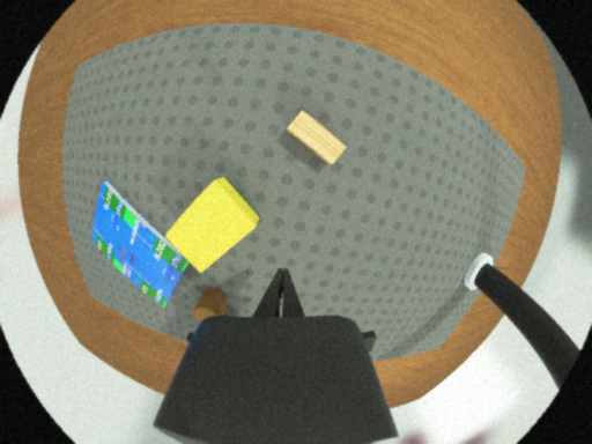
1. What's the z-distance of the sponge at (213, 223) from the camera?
approx. 20.7 cm
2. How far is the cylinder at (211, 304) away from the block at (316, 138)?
approx. 25.8 cm
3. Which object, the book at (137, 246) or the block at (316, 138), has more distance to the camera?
the book
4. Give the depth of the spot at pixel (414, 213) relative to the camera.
approx. 25.2 cm
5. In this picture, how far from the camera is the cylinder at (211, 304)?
approx. 24.4 cm
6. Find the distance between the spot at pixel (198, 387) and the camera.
approx. 4.0 cm
